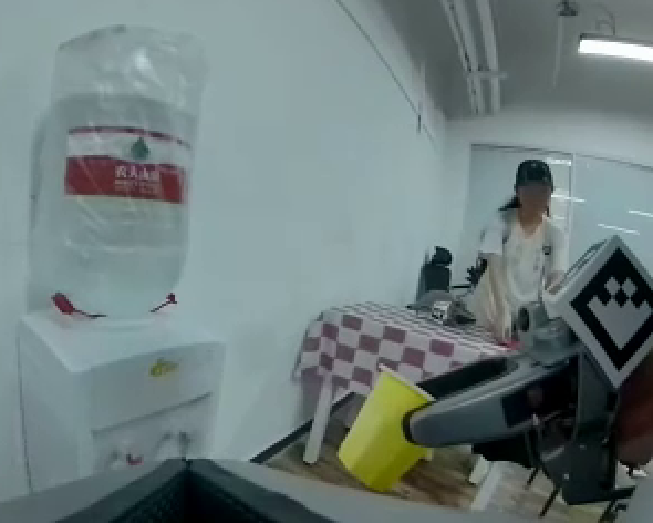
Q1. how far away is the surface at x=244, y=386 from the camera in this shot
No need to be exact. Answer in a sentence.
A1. Relative to the camera, the surface at x=244, y=386 sits at a depth of 110 cm.

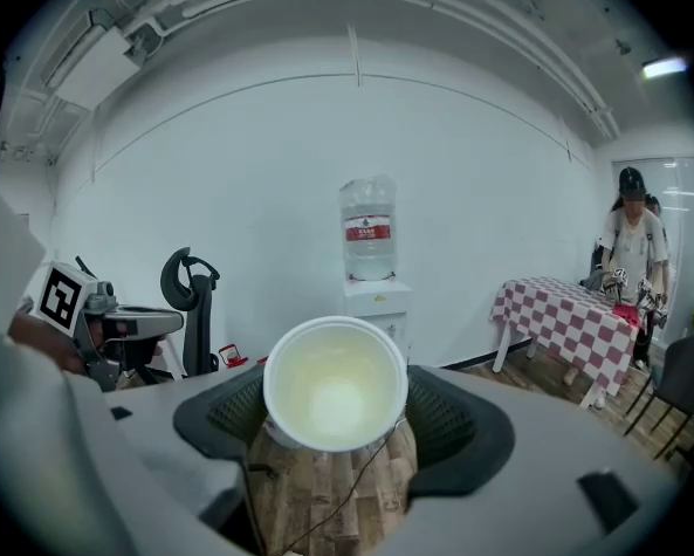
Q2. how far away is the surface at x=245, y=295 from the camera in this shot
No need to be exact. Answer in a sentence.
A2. Relative to the camera, the surface at x=245, y=295 sits at a depth of 97 cm.

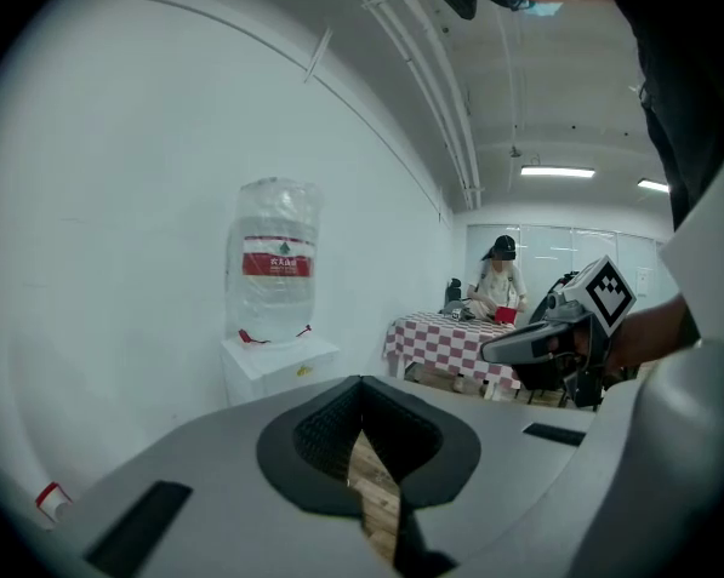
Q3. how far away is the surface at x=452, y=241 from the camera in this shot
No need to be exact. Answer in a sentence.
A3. Relative to the camera, the surface at x=452, y=241 sits at a depth of 327 cm.

